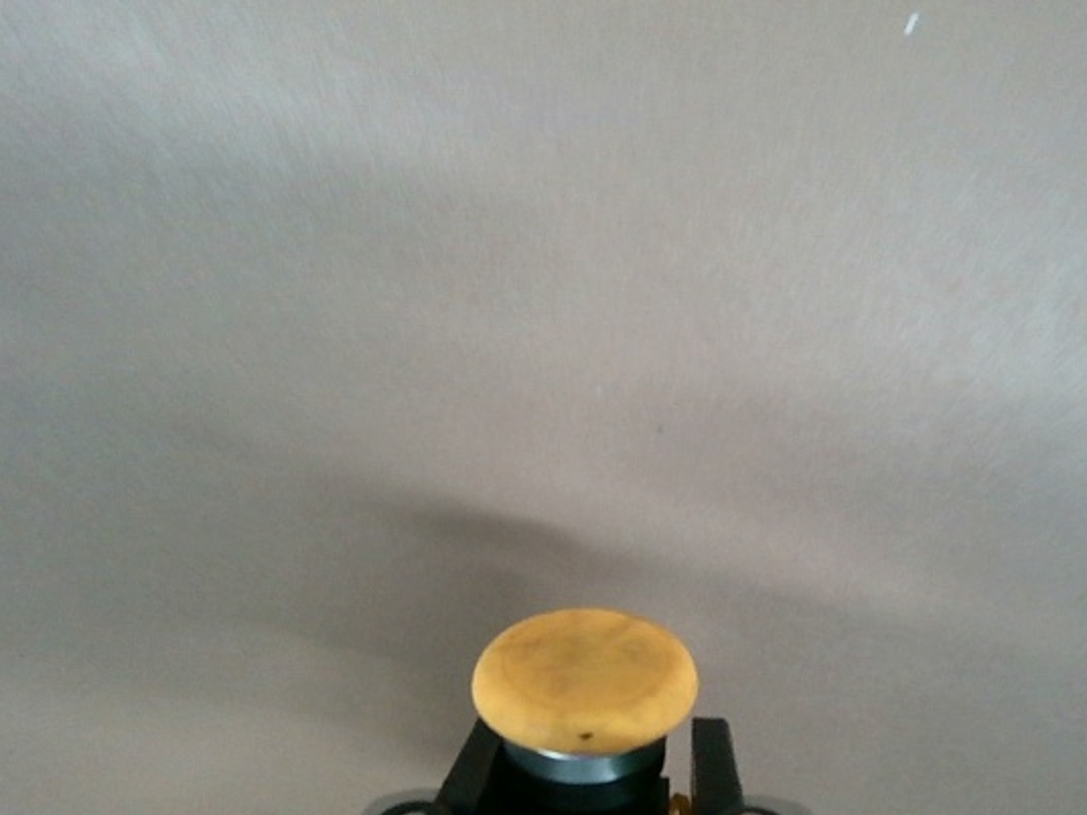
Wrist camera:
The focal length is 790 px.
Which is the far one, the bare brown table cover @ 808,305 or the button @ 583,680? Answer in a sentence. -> The more distant is the bare brown table cover.
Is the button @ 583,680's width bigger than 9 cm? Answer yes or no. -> no
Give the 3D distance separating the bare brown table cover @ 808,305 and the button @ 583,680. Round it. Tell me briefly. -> Around 11 cm.
